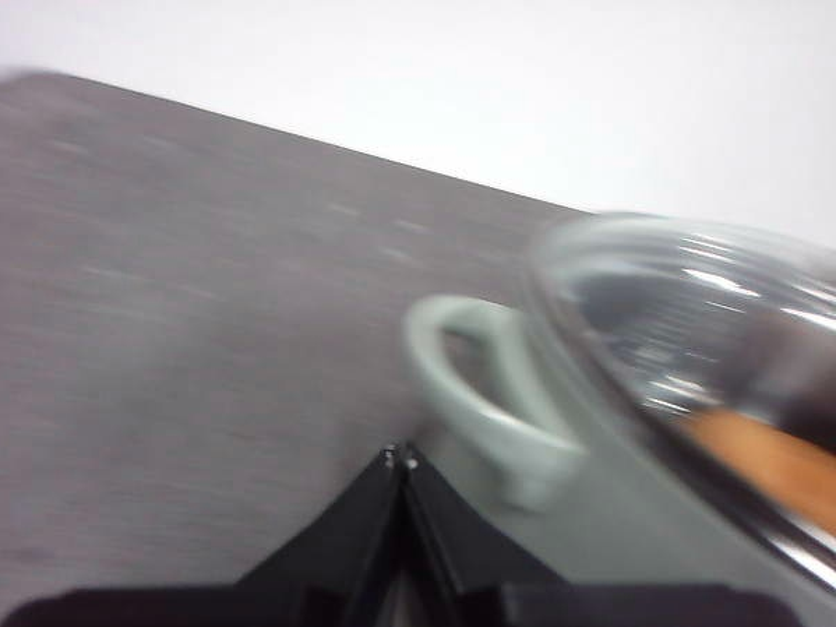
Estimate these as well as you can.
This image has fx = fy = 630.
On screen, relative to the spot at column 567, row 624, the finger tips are higher.
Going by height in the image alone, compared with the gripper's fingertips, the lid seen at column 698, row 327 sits higher.
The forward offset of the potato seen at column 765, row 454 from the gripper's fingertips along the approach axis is 14.5 centimetres.
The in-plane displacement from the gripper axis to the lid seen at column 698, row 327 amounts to 14.3 centimetres right and 3.1 centimetres down.
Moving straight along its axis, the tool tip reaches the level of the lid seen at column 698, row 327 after 17.2 centimetres.
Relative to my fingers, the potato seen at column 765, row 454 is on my right.
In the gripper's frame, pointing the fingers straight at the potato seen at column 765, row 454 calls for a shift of 17.1 centimetres right and 8.4 centimetres down.
